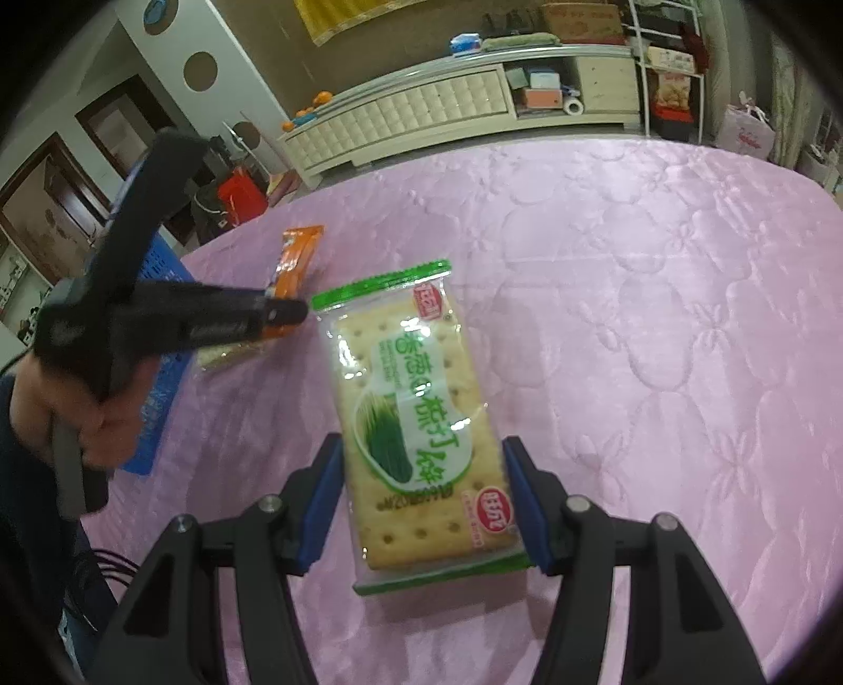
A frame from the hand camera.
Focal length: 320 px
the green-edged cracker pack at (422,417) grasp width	5.2 centimetres
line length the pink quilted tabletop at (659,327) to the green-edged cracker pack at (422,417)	13.6 centimetres
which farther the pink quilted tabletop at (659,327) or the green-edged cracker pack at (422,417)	The pink quilted tabletop
